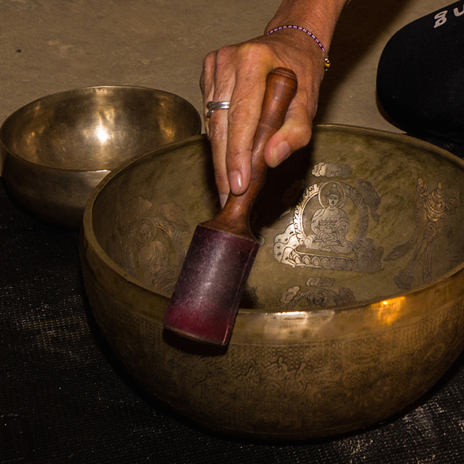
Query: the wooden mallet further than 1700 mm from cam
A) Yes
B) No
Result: B
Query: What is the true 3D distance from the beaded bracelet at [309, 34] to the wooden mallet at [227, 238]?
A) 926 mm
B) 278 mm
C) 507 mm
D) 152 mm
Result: B
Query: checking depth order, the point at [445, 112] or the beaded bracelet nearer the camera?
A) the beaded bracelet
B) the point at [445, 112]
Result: A
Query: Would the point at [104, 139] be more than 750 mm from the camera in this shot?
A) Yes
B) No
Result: A
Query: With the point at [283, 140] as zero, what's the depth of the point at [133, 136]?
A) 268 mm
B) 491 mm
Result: B
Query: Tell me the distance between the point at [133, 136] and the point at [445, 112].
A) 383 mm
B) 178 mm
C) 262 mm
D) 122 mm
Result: A
